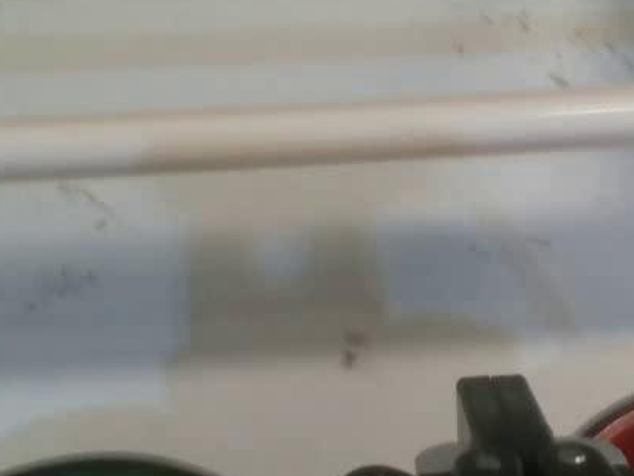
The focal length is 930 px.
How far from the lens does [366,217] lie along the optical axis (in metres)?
0.388

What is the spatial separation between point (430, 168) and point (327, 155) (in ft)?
0.490

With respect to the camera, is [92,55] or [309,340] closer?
[309,340]

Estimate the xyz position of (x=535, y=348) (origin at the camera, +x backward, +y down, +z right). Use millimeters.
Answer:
(-355, 42, 83)

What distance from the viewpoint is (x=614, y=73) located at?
431 millimetres

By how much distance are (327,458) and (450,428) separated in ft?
0.150

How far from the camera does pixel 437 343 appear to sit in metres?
0.355

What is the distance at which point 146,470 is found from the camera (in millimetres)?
264

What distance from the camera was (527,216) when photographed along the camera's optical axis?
1.275ft

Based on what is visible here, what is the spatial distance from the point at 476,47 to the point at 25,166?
252mm

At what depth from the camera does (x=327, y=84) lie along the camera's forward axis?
42.8 centimetres

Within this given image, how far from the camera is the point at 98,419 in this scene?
13.31 inches

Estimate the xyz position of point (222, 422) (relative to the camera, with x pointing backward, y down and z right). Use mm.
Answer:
(-337, 67, -34)

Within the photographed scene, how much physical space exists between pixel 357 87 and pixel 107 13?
12.6 cm

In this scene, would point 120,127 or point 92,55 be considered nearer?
point 120,127

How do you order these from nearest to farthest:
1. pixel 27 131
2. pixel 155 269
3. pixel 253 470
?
pixel 27 131
pixel 253 470
pixel 155 269

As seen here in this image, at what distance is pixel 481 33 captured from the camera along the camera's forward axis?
1.460ft

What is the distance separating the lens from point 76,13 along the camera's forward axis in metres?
0.452

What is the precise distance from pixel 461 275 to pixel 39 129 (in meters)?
0.183

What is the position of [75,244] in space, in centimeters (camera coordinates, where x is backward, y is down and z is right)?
(-38.0, 0.3, -9.7)

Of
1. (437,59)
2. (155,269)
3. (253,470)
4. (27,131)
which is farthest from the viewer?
(437,59)

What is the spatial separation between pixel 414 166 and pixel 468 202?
0.094 feet
